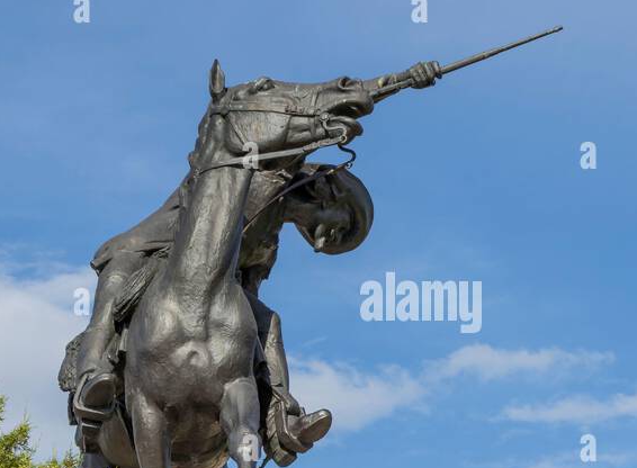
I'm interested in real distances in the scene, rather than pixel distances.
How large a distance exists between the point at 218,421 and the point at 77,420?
1.60 meters

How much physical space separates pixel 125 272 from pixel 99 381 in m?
1.14

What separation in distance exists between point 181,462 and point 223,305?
1.61 meters

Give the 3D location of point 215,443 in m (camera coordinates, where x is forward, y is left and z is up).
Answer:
(14.64, 0.87, -1.77)

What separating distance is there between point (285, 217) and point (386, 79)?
5.24ft

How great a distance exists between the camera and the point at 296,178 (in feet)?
49.8

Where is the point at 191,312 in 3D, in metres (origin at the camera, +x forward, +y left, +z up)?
(14.09, 1.02, -0.63)

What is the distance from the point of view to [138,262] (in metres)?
15.3

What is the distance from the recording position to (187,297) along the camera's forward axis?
14.1 metres

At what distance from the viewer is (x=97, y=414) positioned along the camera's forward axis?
14752 millimetres

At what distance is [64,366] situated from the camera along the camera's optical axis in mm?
15678

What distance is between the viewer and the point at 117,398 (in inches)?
588

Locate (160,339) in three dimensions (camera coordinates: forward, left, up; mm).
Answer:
(14090, 1273, -849)

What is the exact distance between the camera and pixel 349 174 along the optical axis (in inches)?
626

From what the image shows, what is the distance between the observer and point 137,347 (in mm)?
14253

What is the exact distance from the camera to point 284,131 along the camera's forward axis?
47.9 feet

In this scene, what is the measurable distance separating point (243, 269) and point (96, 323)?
143 cm

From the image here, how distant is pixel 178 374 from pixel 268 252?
1.87 m
